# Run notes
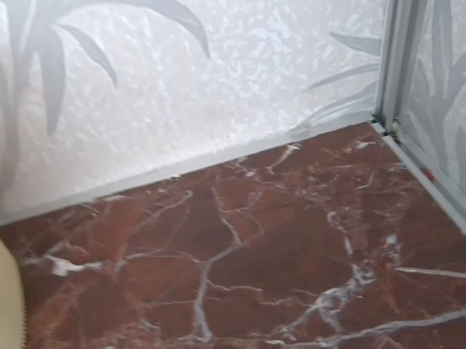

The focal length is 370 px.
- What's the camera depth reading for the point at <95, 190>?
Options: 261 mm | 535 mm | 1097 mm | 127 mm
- 535 mm
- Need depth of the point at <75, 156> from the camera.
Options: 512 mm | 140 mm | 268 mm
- 512 mm
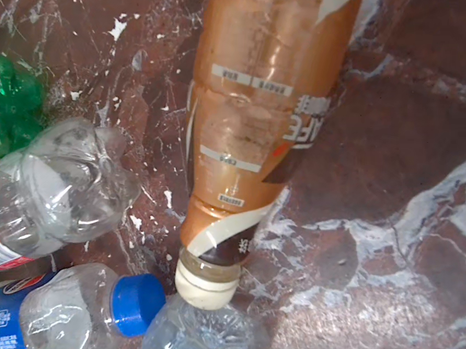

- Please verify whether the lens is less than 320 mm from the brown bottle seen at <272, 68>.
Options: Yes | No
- Yes
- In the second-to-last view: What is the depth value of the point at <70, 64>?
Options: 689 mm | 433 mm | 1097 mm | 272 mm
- 433 mm
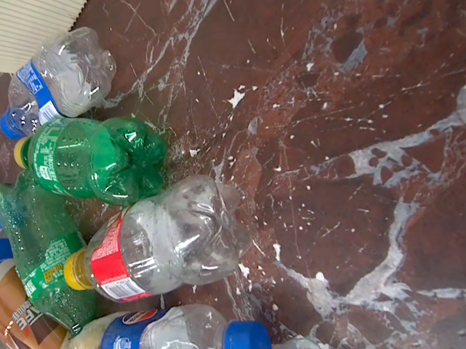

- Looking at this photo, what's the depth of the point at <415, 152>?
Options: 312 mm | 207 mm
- 207 mm
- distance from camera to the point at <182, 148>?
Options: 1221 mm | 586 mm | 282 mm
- 282 mm
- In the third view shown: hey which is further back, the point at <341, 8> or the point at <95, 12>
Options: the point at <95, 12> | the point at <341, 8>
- the point at <95, 12>
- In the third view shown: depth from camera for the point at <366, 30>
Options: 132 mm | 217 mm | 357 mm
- 217 mm
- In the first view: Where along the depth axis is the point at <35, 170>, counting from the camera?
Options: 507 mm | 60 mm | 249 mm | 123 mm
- 507 mm
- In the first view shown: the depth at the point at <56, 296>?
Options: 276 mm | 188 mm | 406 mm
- 406 mm
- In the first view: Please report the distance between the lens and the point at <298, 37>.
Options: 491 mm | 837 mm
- 491 mm
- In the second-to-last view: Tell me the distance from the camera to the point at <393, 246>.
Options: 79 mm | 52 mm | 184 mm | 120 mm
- 184 mm
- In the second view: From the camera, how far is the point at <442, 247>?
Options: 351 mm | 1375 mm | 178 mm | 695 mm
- 178 mm
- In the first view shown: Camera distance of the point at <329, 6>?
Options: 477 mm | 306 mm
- 477 mm
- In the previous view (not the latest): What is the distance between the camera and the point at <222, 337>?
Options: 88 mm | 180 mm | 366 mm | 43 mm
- 180 mm
